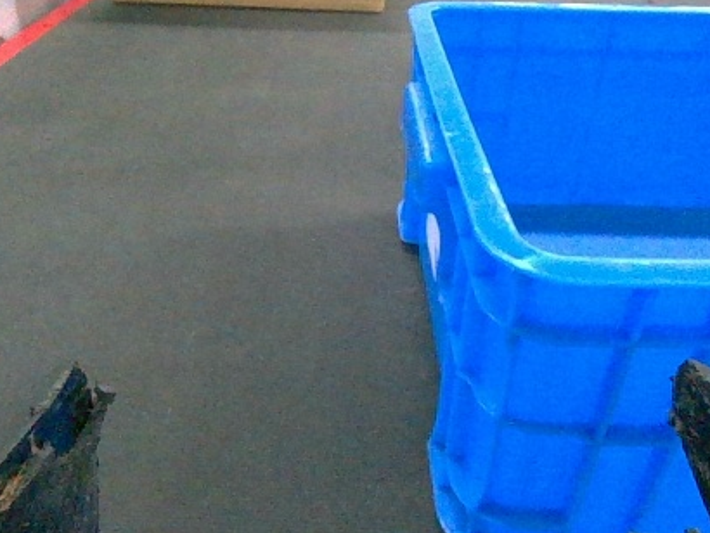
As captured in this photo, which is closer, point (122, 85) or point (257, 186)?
point (257, 186)

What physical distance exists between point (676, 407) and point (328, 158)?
1.880 feet

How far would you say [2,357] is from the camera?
0.417 metres

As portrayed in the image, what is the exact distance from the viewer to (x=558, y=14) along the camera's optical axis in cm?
47.4

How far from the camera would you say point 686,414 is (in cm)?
10.5

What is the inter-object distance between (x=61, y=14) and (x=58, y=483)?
1.178 meters

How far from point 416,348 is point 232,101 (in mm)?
457

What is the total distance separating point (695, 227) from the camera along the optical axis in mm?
549

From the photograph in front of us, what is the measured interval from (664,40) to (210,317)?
1.205ft

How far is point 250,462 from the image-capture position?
0.360 metres

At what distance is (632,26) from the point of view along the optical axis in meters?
0.485

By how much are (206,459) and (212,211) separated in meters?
0.257

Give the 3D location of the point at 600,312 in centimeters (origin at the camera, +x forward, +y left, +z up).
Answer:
(23.0, -7.9, -1.5)

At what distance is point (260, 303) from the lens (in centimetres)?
46.8

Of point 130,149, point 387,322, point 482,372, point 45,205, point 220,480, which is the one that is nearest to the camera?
point 482,372

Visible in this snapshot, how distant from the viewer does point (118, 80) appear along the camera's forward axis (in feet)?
2.710

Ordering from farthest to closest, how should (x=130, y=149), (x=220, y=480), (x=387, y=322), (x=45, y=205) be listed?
(x=130, y=149), (x=45, y=205), (x=387, y=322), (x=220, y=480)

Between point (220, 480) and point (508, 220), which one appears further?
point (220, 480)

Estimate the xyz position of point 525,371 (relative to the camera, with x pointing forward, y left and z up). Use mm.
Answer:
(249, -59, -37)

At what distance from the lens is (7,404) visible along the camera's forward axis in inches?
15.23

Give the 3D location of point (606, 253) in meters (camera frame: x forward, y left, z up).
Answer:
(0.520, -0.184, 0.010)

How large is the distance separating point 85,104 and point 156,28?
30.5 cm

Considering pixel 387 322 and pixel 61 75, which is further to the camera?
pixel 61 75
